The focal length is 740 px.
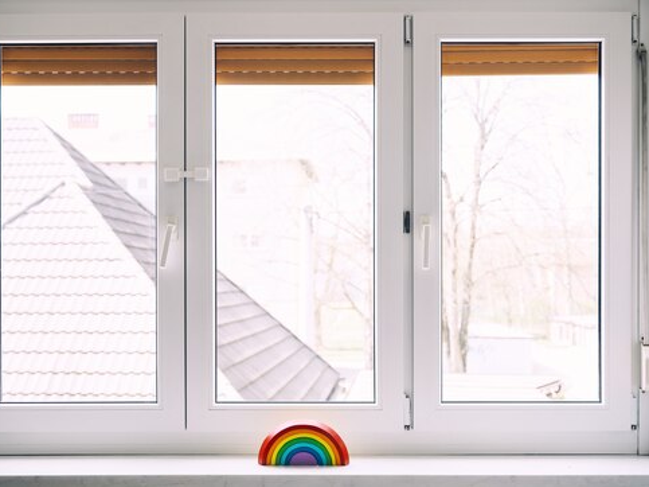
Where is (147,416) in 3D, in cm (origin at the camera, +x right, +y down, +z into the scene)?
(-47, 45, 193)

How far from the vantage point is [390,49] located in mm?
1948

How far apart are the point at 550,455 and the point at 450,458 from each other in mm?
265

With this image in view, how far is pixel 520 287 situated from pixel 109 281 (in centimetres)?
110

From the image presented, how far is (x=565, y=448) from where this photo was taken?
1.97 m

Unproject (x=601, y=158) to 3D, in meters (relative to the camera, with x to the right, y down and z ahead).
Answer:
(0.73, -0.23, 1.98)

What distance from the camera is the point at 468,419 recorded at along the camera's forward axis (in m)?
1.96

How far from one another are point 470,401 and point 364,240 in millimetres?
511

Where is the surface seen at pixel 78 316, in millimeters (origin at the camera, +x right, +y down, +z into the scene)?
(-659, 196, 1962)

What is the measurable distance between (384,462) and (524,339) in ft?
1.63

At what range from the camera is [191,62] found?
6.34 feet

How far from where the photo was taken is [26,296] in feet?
6.41

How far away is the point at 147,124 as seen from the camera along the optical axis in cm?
196

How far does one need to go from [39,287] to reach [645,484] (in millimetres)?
1606

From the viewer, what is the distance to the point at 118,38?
1931mm

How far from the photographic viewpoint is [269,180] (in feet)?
6.46

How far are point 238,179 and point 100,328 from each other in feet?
1.79

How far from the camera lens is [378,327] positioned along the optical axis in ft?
6.38
